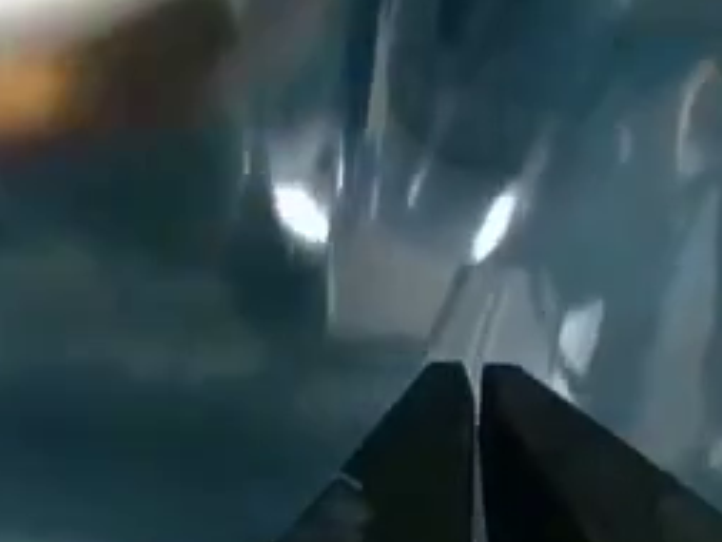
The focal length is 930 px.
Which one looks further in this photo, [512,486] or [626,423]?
[626,423]

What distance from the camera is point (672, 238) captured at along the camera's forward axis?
183 mm

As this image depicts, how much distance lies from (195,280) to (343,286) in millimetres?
28

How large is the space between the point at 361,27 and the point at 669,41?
6.4 centimetres

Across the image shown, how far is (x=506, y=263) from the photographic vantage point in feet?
0.589

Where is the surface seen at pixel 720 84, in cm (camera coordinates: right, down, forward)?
(7.5, -3.9, 18.7)

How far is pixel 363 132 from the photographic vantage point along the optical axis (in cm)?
18.2

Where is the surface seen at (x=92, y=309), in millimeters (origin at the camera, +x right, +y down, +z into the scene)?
(-50, 7, 177)

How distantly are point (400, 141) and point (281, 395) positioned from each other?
5.4 cm

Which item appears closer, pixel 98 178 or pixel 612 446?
pixel 612 446

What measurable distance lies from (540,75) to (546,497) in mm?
126

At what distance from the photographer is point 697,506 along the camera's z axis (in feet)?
0.230

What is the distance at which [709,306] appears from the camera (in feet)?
0.594

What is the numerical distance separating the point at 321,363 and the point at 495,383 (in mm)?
81

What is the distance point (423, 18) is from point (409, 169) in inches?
1.21

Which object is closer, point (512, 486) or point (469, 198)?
point (512, 486)

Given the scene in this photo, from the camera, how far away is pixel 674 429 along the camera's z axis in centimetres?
17.6

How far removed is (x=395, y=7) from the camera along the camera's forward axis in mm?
182

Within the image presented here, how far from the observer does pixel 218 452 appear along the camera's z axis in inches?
6.61

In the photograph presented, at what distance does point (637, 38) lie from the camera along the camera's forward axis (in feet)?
0.616

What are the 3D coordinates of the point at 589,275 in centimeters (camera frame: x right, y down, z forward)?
(4.5, 0.1, 18.0)
